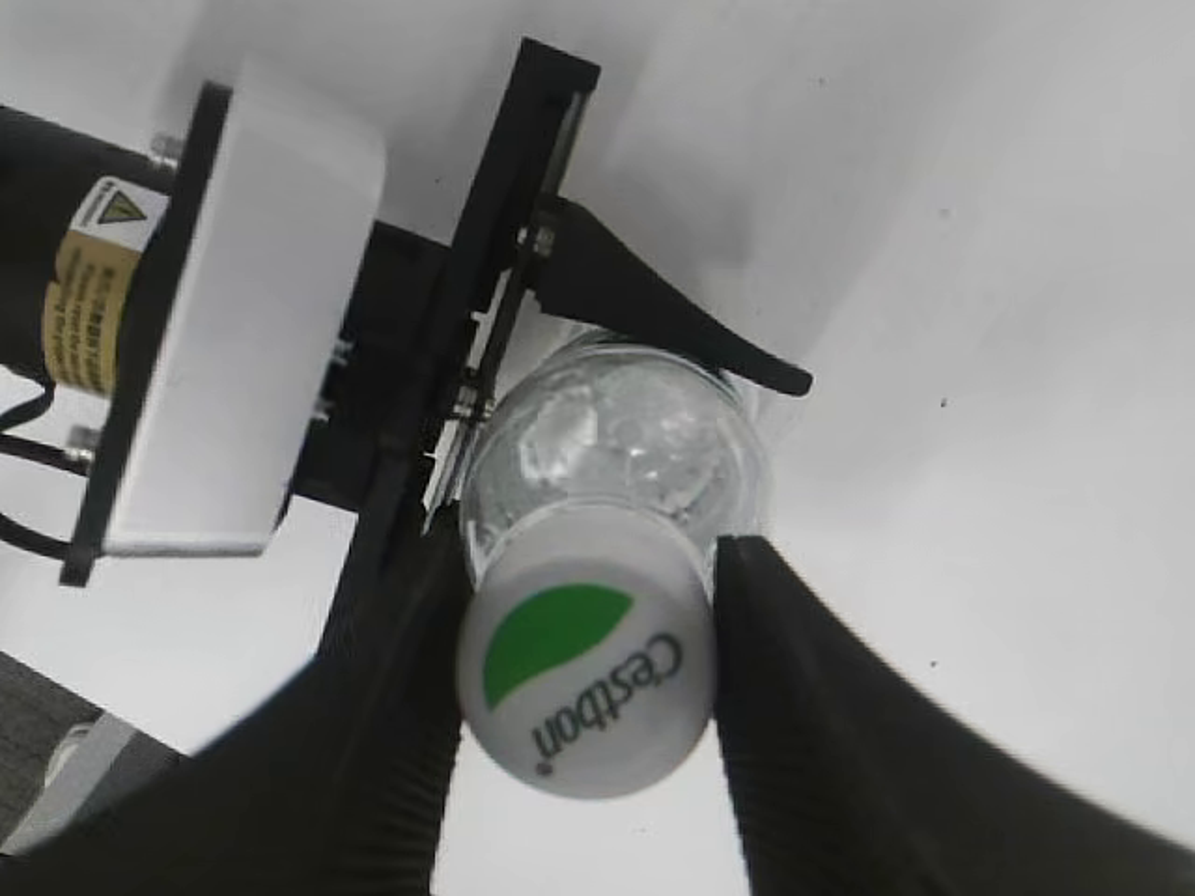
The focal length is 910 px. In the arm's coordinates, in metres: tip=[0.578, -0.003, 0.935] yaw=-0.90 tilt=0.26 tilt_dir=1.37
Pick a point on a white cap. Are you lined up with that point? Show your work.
White cap: pixel (581, 672)
Going straight down, the gripper lands at: (593, 606)
Offset right in the image ≈ 0.001 m
Offset up in the image ≈ 0.000 m
Image right, in the arm's axes = (cos(yaw), sin(yaw)) = (cos(-0.90), sin(-0.90)) = (0.622, -0.783)
Image up, in the arm's axes = (-sin(yaw), cos(yaw)) = (0.783, 0.622)
Move = offset right · image right + offset up · image up = 0.001 · (0.622, -0.783) + 0.000 · (0.783, 0.622) = (0.001, -0.001) m
Goal = tip + move = (0.578, -0.003) + (0.001, -0.001) = (0.579, -0.004) m
Distance to move = √(0.001² + (-0.001)²) = 0.001 m
Lined up (within 0.02 m)? 0.001 < 0.02, so yes
